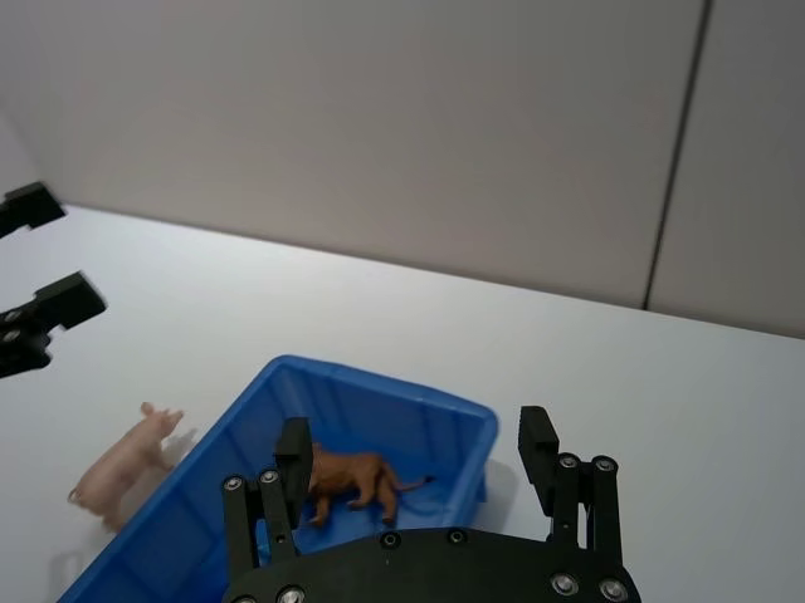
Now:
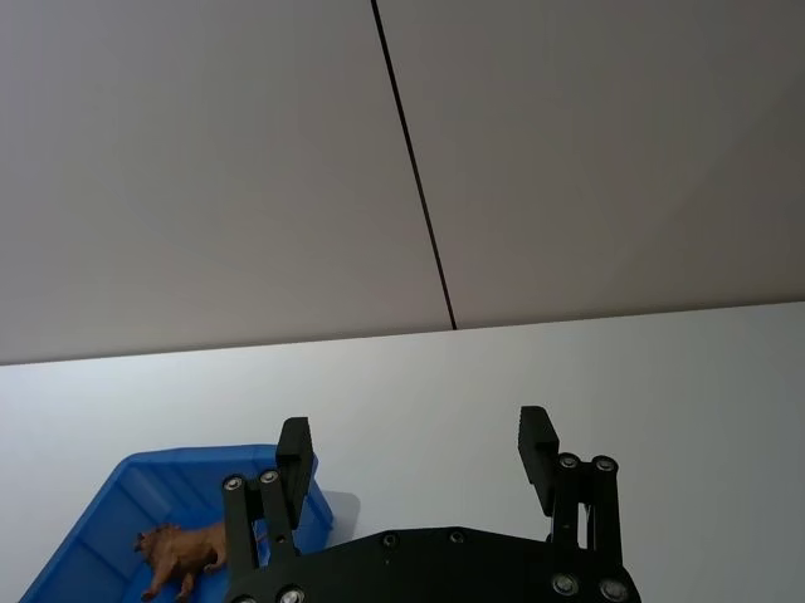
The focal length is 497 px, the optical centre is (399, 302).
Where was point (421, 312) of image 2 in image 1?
[611, 280]
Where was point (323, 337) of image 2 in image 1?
[483, 277]
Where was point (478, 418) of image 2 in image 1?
[672, 426]
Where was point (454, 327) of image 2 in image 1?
[645, 307]
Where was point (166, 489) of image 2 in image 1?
[310, 400]
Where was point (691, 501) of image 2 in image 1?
out of view
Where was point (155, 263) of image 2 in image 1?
[326, 152]
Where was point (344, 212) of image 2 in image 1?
[566, 142]
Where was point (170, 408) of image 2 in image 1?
[309, 310]
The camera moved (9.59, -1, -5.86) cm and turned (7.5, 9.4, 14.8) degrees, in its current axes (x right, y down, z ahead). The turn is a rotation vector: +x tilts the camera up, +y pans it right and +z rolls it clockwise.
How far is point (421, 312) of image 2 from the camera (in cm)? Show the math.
Same point in image 1: (611, 280)
Lens distortion: small
With the camera's turn undone = (611, 280) rotated by (-7.5, -9.4, -14.8) degrees = (517, 304)
Disparity in x = 517 - 421 = 96 px
Pixels from centre = 517 - 399 = 118 px
Depth = (focal length × move right - pixels from centre × move ahead) / disparity = (497 × 9.59 - 118 × (-5.86)) / 96 = (4766.23 - (-691.48)) / 96 = 5457.71 / 96 = 56.9 cm
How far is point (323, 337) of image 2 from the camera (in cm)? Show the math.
Same point in image 1: (483, 277)
Lens distortion: small
With the camera's turn undone = (483, 277) rotated by (-7.5, -9.4, -14.8) degrees = (401, 332)
Disparity in x = 401 - 323 = 78 px
Pixels from centre = 401 - 399 = 2 px
Depth = (focal length × move right - pixels from centre × move ahead) / disparity = (497 × 9.59 - 2 × (-5.86)) / 78 = (4766.23 - (-11.72)) / 78 = 4777.95 / 78 = 61.3 cm
